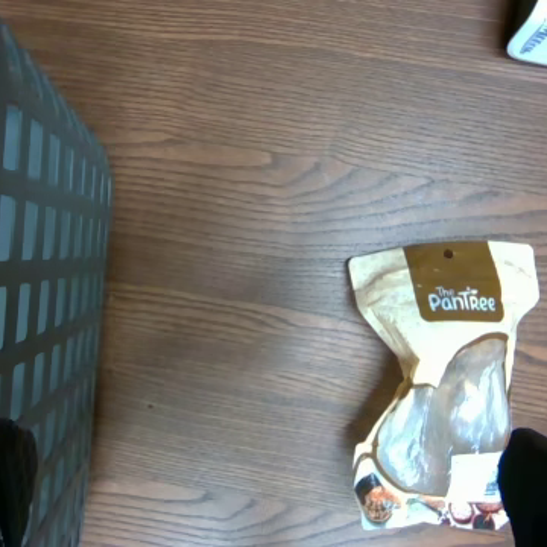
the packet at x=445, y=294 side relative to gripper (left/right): right
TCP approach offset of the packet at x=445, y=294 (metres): 0.260
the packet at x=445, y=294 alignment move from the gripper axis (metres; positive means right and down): 0.138, 0.105
